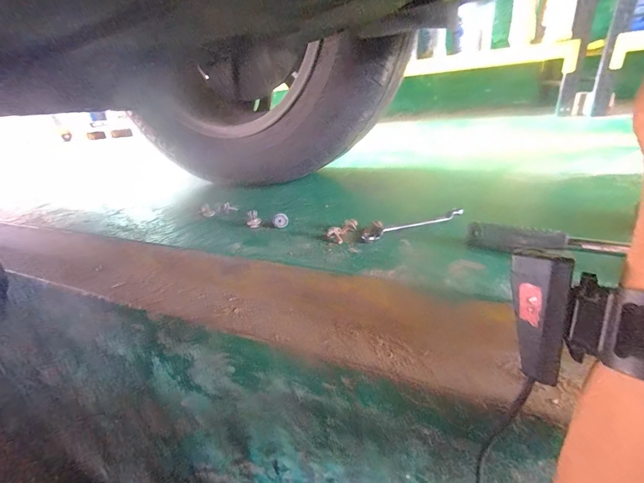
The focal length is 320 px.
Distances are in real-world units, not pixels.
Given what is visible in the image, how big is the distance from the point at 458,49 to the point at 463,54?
0.086ft

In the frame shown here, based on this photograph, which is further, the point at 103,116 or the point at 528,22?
the point at 103,116

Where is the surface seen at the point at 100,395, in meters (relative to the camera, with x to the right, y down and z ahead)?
(-0.372, 0.258, 0.543)

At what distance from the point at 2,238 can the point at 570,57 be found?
161.5 centimetres

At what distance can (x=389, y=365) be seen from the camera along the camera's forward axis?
0.283 m

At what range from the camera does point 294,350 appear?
0.314 m

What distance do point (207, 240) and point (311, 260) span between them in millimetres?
161

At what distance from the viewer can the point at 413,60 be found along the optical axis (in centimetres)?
128.7

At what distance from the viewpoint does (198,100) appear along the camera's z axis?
69.2cm

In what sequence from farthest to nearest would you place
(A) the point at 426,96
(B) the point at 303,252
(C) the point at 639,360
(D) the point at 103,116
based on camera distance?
(D) the point at 103,116 → (A) the point at 426,96 → (B) the point at 303,252 → (C) the point at 639,360

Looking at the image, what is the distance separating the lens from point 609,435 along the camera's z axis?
14.5cm

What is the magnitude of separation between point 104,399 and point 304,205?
46.7cm

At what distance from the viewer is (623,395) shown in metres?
0.143

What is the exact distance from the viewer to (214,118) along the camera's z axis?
29.12 inches

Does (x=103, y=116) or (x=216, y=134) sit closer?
(x=216, y=134)

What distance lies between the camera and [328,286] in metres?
0.341

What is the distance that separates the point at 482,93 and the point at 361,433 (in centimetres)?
190.8

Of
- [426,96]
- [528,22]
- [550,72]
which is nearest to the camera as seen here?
[528,22]

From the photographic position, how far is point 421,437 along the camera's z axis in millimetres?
287

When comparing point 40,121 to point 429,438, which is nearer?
point 429,438

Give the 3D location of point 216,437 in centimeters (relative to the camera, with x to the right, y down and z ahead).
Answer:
(-15.3, 28.5, 47.1)

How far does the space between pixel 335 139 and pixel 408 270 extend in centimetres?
31.5

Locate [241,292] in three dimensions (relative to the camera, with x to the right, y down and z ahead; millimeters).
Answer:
(-99, 62, 399)
